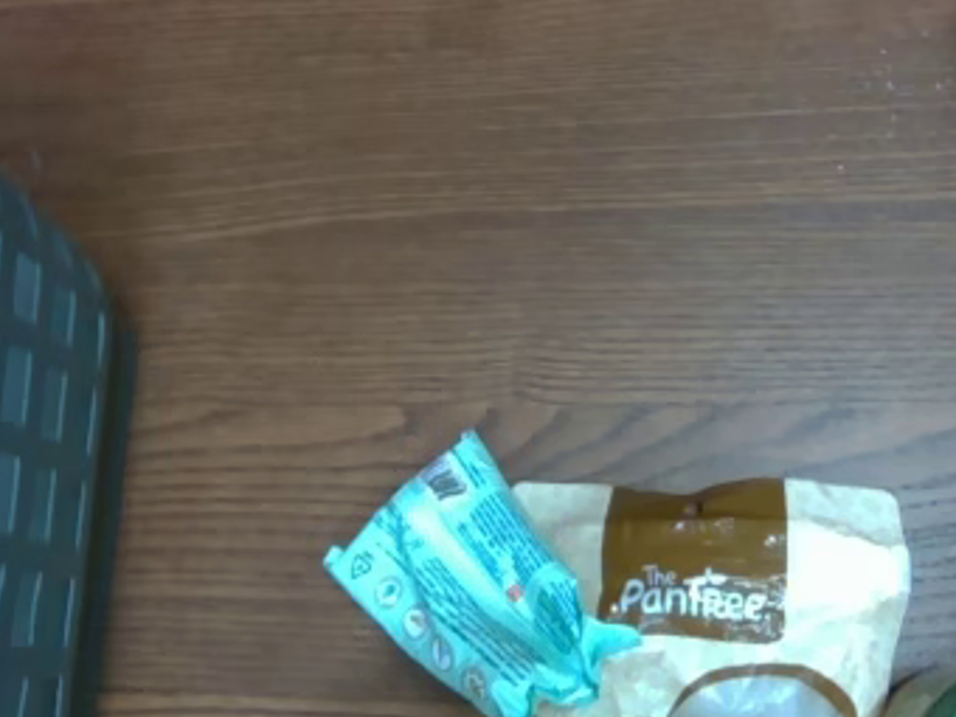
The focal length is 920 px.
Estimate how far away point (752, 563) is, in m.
0.337
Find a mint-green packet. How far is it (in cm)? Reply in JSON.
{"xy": [448, 566], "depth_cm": 33.8}
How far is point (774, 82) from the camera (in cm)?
40.4
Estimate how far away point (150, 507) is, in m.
0.391
